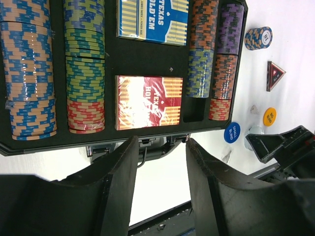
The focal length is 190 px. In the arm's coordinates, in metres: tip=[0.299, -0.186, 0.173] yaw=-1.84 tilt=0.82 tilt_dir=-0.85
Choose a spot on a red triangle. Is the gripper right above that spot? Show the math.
Red triangle: at (275, 74)
Going straight down, the gripper lands at: (121, 120)
Error right in the picture ~ 0.394 m
Error up in the picture ~ 0.053 m
Picture right, in the arm's axes = (cos(yaw), sin(yaw)) = (cos(-1.84), sin(-1.84)) = (-0.266, -0.964)
Picture up, in the arm's axes = (-sin(yaw), cos(yaw)) = (0.964, -0.266)
Move = error right * picture right + error up * picture up = 0.394 * (-0.266, -0.964) + 0.053 * (0.964, -0.266) = (-0.054, -0.394) m
Goal = tip + move = (0.299, -0.186) + (-0.054, -0.394) = (0.245, -0.580) m
Distance to move = sqrt((-0.054)**2 + (-0.394)**2) = 0.398 m
Lined up (within 0.02 m)? 0.398 >= 0.02, so no
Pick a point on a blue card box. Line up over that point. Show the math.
Blue card box: at (153, 20)
Going straight down, the gripper lands at: (121, 120)
Error right in the picture ~ 0.041 m
Error up in the picture ~ 0.114 m
Picture right, in the arm's axes = (cos(yaw), sin(yaw)) = (cos(-1.84), sin(-1.84)) = (-0.266, -0.964)
Picture up, in the arm's axes = (-sin(yaw), cos(yaw)) = (0.964, -0.266)
Move = error right * picture right + error up * picture up = 0.041 * (-0.266, -0.964) + 0.114 * (0.964, -0.266) = (0.099, -0.070) m
Goal = tip + move = (0.299, -0.186) + (0.099, -0.070) = (0.398, -0.256) m
Distance to move = sqrt(0.099**2 + (-0.070)**2) = 0.121 m
Lined up already (within 0.02 m)? 0.121 >= 0.02, so no
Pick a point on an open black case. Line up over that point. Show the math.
Open black case: at (148, 59)
Going straight down, the gripper lands at: (121, 120)
Error right in the picture ~ 0.038 m
Error up in the picture ~ 0.072 m
Picture right, in the arm's axes = (cos(yaw), sin(yaw)) = (cos(-1.84), sin(-1.84)) = (-0.266, -0.964)
Picture up, in the arm's axes = (-sin(yaw), cos(yaw)) = (0.964, -0.266)
Move = error right * picture right + error up * picture up = 0.038 * (-0.266, -0.964) + 0.072 * (0.964, -0.266) = (0.059, -0.056) m
Goal = tip + move = (0.299, -0.186) + (0.059, -0.056) = (0.358, -0.242) m
Distance to move = sqrt(0.059**2 + (-0.056)**2) = 0.081 m
Lined up already (within 0.02 m)? 0.081 >= 0.02, so no
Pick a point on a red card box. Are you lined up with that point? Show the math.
Red card box: at (148, 109)
Going straight down, the gripper lands at: (121, 120)
Error right in the picture ~ 0.036 m
Error up in the picture ~ 0.009 m
Picture right, in the arm's axes = (cos(yaw), sin(yaw)) = (cos(-1.84), sin(-1.84)) = (-0.266, -0.964)
Picture up, in the arm's axes = (-sin(yaw), cos(yaw)) = (0.964, -0.266)
Move = error right * picture right + error up * picture up = 0.036 * (-0.266, -0.964) + 0.009 * (0.964, -0.266) = (-0.001, -0.037) m
Goal = tip + move = (0.299, -0.186) + (-0.001, -0.037) = (0.298, -0.223) m
Distance to move = sqrt((-0.001)**2 + (-0.037)**2) = 0.037 m
Lined up (within 0.02 m)? 0.037 >= 0.02, so no
